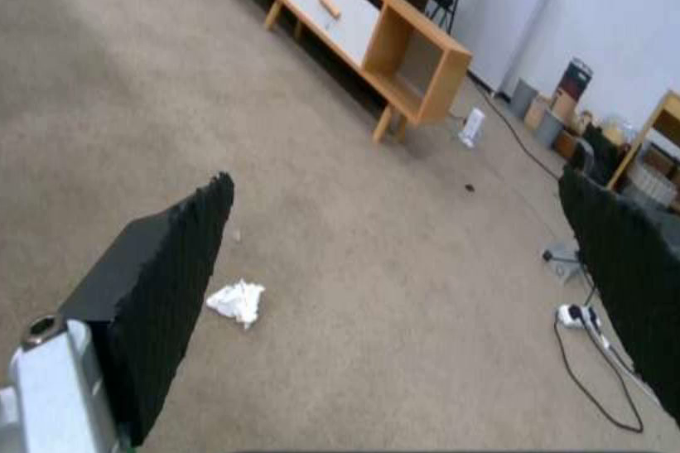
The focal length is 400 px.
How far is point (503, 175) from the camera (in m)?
2.210
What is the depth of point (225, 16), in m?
1.741
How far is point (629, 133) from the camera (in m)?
3.184
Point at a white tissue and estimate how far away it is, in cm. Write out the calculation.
Pixel: (238, 302)
Opposite edges: (220, 289), (258, 309)
Span in the image = sqrt((258 - 220)^2 + (309 - 289)^2) = 43 px
True span ≈ 7.7 cm
Depth = focal length * true span / span in the image = 400 * 7.7 / 43 = 71.6 cm
